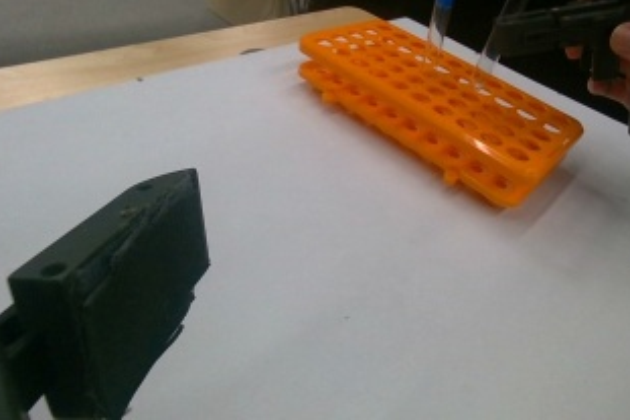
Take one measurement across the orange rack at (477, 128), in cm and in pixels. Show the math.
True size ≈ 24.1 cm
Edge pixels: (300, 41), (550, 171)
Size in the image = √((550 - 300)² + (171 - 41)²) = 282 px
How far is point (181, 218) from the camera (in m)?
0.08
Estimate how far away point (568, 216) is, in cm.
35.8
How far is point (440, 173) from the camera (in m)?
0.36
